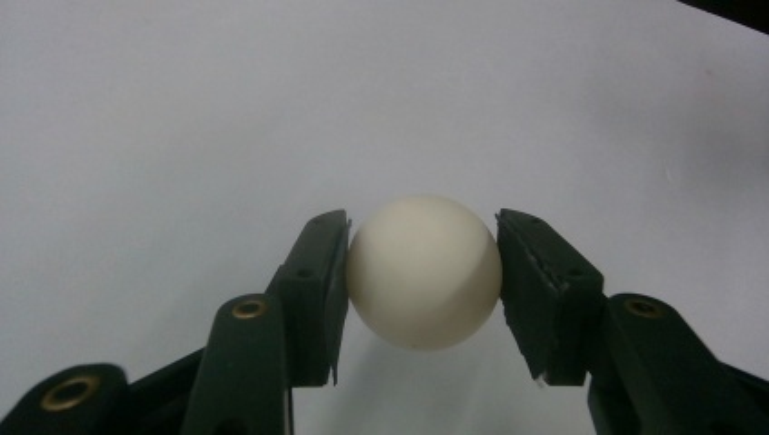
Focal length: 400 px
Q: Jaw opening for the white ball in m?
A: I'd put it at 0.035 m.
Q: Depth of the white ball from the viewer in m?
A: Estimated at 0.077 m.
